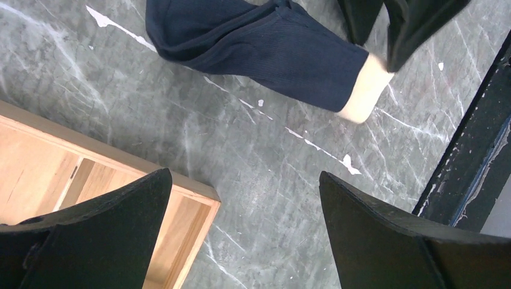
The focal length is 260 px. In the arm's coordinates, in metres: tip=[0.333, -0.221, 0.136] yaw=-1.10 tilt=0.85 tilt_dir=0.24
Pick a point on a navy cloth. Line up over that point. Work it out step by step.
Navy cloth: pixel (263, 42)
Spot straight below the gripper: (219, 154)
Offset right in the image ≈ 0.039 m
Offset up in the image ≈ 0.109 m
Image right, in the arm's axes = (cos(yaw), sin(yaw)) = (cos(-1.10), sin(-1.10)) = (0.454, -0.891)
Image up, in the arm's axes = (-sin(yaw), cos(yaw)) = (0.891, 0.454)
Move = offset right · image right + offset up · image up = 0.039 · (0.454, -0.891) + 0.109 · (0.891, 0.454) = (0.115, 0.015) m
Goal = tip + move = (0.333, -0.221) + (0.115, 0.015) = (0.448, -0.206) m
Distance to move = √(0.115² + 0.015²) = 0.116 m
Already lined up (within 0.02 m)? 0.116 ≥ 0.02, so no
